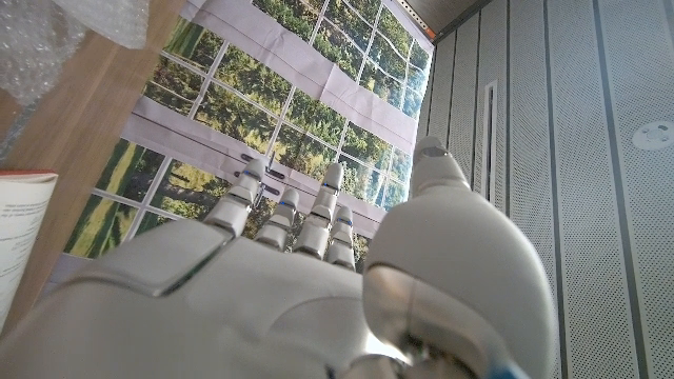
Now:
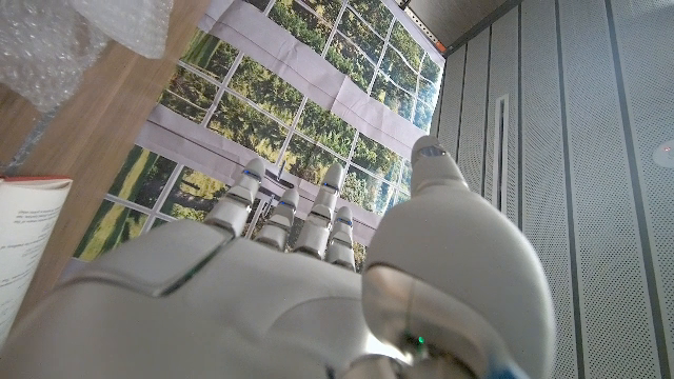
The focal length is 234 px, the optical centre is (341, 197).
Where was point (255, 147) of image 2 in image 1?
[244, 138]
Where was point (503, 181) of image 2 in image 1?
[492, 167]
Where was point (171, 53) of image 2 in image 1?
[153, 43]
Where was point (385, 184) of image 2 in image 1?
[376, 173]
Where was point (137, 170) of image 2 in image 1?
[124, 163]
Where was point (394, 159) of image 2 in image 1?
[384, 147]
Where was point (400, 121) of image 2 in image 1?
[390, 109]
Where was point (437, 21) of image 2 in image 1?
[426, 7]
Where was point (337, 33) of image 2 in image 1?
[324, 20]
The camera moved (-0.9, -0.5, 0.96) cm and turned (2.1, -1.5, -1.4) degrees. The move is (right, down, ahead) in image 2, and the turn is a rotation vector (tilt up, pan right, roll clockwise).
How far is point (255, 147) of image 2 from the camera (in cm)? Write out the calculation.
Same point in image 1: (244, 138)
Lens distortion: small
Without the rotation = (244, 138) rotated by (-2.1, 1.5, 1.4) degrees = (253, 145)
Disparity in x = 253 - 255 = -2 px, too small to triangulate
Estimated depth: about 62.9 cm
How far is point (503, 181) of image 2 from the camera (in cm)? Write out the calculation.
Same point in image 1: (492, 167)
Lens distortion: small
Without the rotation = (492, 167) rotated by (-2.1, 1.5, 1.4) degrees = (501, 179)
Disparity in x = 501 - 503 = -2 px, too small to triangulate
Estimated depth: about 137.7 cm
